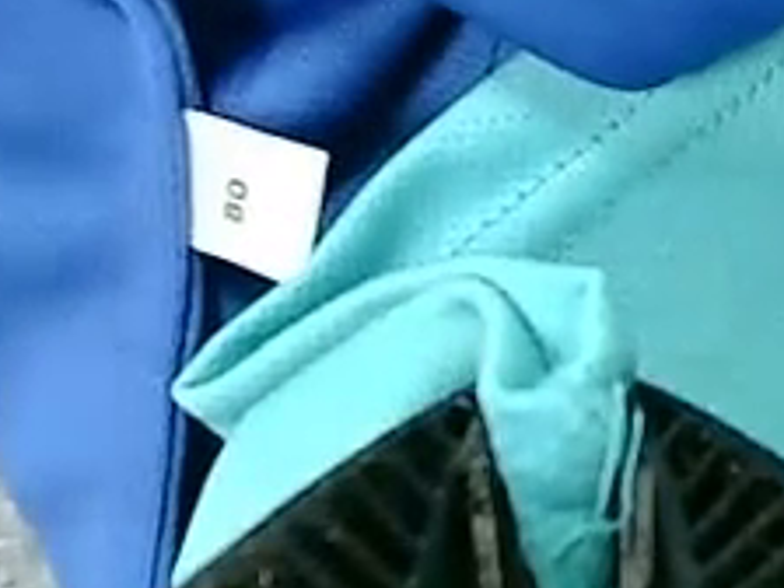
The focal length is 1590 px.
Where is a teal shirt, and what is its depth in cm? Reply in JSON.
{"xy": [757, 239], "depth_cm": 15.5}
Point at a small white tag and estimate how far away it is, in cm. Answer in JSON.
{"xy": [260, 187], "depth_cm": 15.0}
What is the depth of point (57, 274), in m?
0.157
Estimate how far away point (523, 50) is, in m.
0.155
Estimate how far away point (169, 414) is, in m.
0.153
